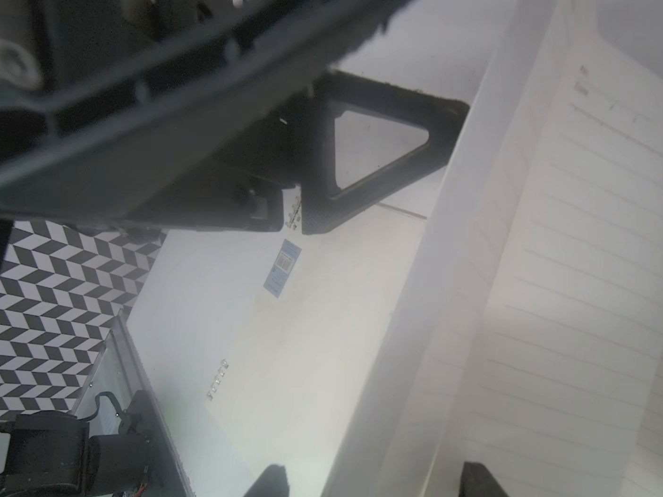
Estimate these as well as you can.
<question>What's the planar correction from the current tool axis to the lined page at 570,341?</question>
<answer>7.1 centimetres to the right and 2.7 centimetres up.</answer>
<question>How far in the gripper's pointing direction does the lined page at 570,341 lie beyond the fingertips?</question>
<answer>2.5 centimetres.</answer>
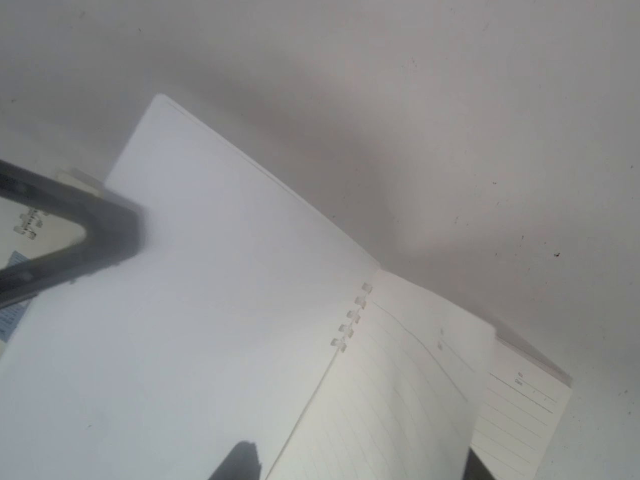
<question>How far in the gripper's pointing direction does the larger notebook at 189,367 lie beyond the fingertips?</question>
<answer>6.2 centimetres.</answer>
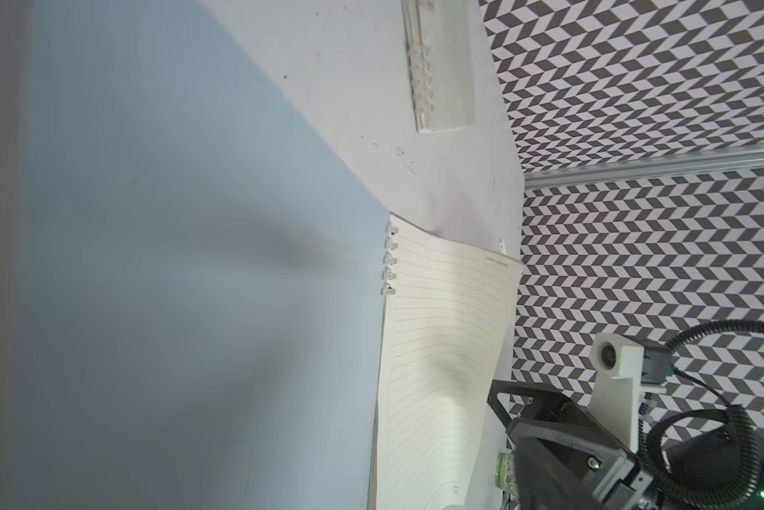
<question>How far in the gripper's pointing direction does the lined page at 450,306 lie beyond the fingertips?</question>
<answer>19.3 centimetres.</answer>
